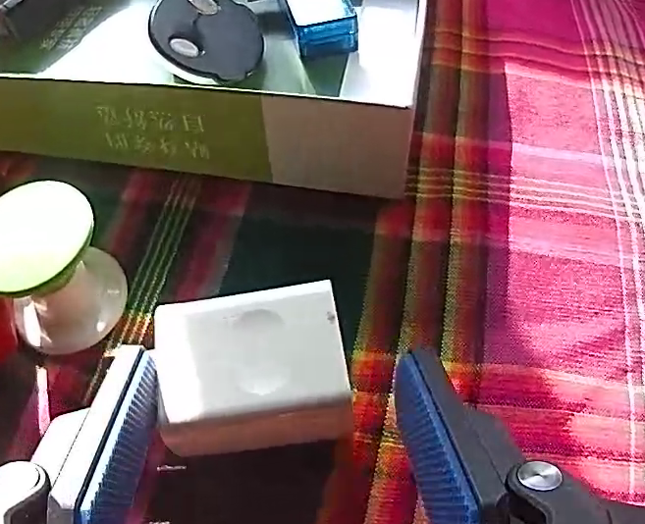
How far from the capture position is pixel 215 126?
0.155 meters

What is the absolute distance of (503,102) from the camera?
0.623 feet

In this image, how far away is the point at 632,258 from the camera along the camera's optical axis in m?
0.153

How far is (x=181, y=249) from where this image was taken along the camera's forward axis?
16.1 cm

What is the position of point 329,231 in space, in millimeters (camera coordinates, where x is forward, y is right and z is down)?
(162, 2, -8)

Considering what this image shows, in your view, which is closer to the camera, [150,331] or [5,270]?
[5,270]

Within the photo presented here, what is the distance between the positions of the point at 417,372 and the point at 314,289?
0.030 m

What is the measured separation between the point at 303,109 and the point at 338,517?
95mm

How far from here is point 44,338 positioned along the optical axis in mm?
143

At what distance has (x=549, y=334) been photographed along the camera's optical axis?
0.466 ft

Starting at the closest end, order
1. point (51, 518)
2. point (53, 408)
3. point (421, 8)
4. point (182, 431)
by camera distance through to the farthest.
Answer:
point (51, 518), point (182, 431), point (53, 408), point (421, 8)

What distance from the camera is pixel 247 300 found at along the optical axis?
12.7 centimetres

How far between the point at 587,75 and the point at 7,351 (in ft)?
0.674

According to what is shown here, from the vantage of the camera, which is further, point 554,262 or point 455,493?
point 554,262

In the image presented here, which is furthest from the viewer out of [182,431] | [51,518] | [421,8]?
[421,8]

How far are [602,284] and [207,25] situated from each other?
14.7cm

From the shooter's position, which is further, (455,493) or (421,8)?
(421,8)

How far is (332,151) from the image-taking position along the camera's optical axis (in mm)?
156

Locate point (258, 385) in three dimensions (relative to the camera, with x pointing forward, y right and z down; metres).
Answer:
(0.117, -0.012, 0.024)

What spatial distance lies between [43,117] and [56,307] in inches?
2.48

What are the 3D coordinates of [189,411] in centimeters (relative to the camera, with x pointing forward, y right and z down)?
(11.4, -2.5, 3.0)

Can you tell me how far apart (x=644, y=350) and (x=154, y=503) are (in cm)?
12.3

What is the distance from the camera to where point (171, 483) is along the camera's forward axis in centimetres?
12.6
